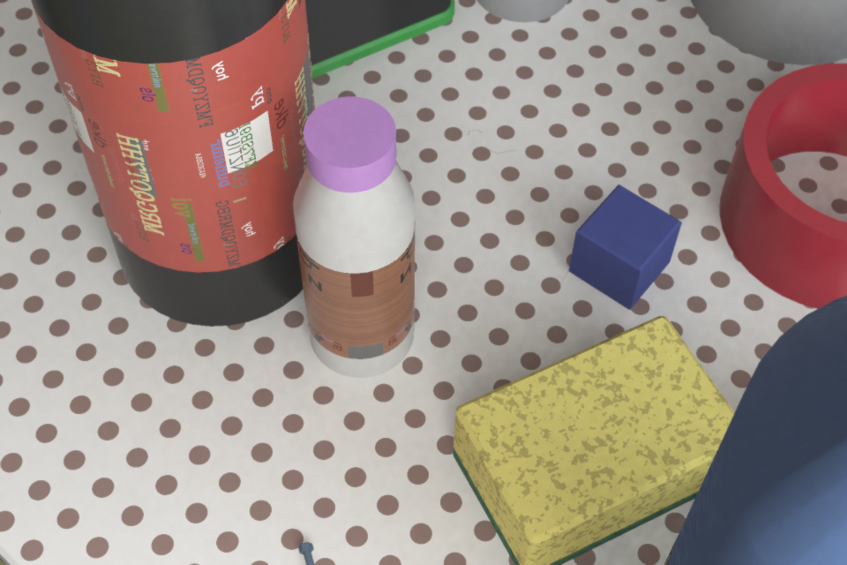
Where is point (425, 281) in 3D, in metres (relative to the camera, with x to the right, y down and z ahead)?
(0.001, -0.001, 0.535)

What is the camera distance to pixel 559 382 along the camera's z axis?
466mm

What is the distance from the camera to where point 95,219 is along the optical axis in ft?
1.806

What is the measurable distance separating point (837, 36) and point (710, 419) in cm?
22.6

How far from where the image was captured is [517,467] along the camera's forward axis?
1.467 ft

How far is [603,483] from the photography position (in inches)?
17.49

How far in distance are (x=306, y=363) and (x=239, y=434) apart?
0.131ft

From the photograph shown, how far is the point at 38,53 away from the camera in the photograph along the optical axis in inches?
23.72

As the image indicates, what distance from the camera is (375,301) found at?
46.4 centimetres

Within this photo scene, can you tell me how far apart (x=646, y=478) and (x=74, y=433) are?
0.218m

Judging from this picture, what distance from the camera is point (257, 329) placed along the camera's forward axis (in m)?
0.521

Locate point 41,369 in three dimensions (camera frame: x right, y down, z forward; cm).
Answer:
(-15.2, 3.5, 51.0)

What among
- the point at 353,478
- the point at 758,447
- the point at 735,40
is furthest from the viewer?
the point at 735,40

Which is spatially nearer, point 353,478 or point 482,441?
point 482,441

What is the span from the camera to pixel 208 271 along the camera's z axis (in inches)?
19.21

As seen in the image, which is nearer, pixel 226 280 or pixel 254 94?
pixel 254 94

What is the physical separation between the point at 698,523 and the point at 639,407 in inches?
7.71
